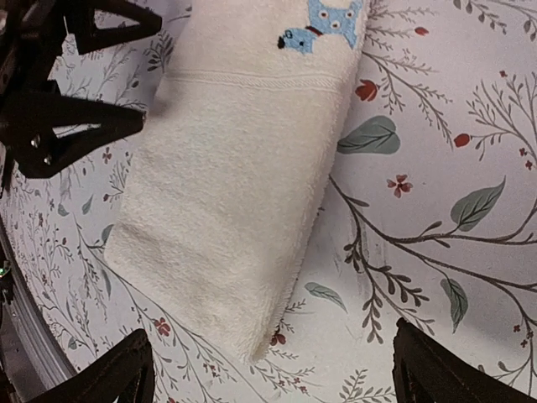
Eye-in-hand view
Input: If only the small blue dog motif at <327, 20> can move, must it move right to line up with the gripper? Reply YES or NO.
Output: NO
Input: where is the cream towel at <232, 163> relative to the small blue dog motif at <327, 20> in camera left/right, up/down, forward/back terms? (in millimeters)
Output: 49 millimeters to the left, 72 millimeters down, 21 millimeters forward
